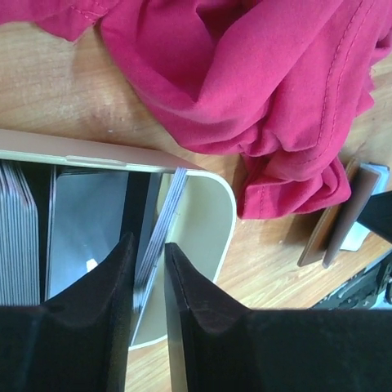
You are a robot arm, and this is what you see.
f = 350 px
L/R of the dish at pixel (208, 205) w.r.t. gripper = right
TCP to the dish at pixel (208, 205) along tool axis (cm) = 4.3
